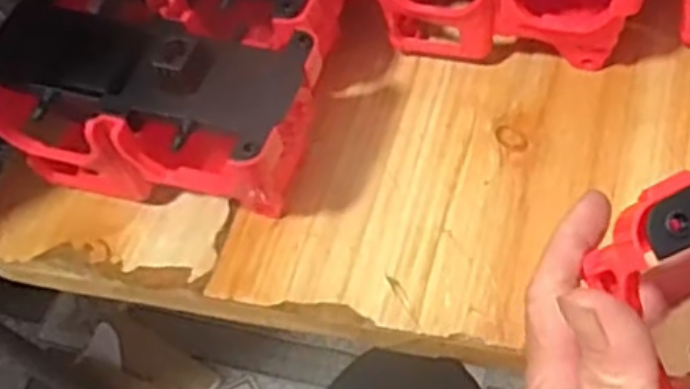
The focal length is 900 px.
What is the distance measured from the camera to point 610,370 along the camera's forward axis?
22.0 cm

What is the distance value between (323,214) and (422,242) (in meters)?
0.056

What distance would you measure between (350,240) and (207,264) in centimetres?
7.2

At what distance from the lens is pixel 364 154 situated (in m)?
0.502

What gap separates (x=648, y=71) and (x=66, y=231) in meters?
0.331

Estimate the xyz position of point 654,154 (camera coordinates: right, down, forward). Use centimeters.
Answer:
(16.9, -2.1, 47.5)

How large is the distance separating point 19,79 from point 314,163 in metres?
0.148

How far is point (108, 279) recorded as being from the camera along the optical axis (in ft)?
1.586

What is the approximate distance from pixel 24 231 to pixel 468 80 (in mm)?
249

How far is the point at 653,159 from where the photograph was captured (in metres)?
0.473

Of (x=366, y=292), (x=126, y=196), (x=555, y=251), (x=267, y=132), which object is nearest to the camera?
(x=555, y=251)

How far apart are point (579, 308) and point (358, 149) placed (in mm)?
296

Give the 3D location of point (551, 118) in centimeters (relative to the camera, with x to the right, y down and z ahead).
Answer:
(11.6, -4.3, 49.6)

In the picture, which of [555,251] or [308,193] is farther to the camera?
[308,193]

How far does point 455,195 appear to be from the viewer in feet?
1.572

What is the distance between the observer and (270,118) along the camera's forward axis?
40.8cm

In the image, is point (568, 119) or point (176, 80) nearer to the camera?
point (176, 80)

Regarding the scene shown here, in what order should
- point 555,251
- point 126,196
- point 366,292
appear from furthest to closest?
point 126,196
point 366,292
point 555,251

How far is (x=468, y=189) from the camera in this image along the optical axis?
48.0 cm

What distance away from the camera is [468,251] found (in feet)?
1.507

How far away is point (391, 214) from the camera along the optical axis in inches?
18.88

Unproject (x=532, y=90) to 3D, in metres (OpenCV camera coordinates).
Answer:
(0.108, -0.060, 0.508)

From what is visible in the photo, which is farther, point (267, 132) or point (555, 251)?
point (267, 132)
